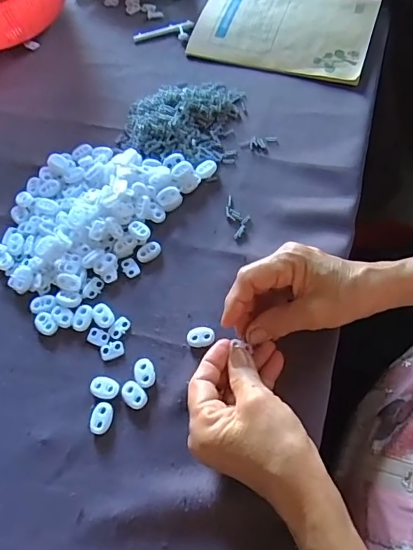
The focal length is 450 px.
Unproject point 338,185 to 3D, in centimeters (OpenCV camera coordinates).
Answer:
(13.2, -9.0, 42.4)

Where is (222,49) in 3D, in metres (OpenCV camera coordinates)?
(0.023, -0.274, 0.522)

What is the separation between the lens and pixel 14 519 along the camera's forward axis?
35.6cm

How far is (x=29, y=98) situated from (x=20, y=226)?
0.602ft

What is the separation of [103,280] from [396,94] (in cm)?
53.9

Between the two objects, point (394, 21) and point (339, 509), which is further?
point (394, 21)

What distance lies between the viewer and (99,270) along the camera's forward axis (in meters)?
0.420

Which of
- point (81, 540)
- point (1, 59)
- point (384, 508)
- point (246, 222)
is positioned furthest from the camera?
point (1, 59)

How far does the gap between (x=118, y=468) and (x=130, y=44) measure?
1.563ft

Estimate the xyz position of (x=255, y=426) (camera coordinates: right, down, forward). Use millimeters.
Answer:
(33, 91, 286)

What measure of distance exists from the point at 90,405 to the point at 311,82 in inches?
15.57

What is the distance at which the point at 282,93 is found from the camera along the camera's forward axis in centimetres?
47.9

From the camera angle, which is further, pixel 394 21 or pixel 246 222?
pixel 394 21

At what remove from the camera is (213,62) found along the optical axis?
521 millimetres

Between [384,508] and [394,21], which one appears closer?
[384,508]

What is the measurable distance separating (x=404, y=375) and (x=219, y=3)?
1.590 ft

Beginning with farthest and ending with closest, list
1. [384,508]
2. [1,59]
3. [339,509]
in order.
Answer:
[1,59] → [384,508] → [339,509]

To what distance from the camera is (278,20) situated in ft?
1.694

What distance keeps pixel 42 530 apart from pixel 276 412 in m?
0.191

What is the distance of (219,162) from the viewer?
17.93 inches

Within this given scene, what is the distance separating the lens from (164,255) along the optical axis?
1.380 feet

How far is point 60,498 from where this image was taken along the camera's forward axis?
1.163 feet

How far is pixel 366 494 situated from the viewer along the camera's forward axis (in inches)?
12.90
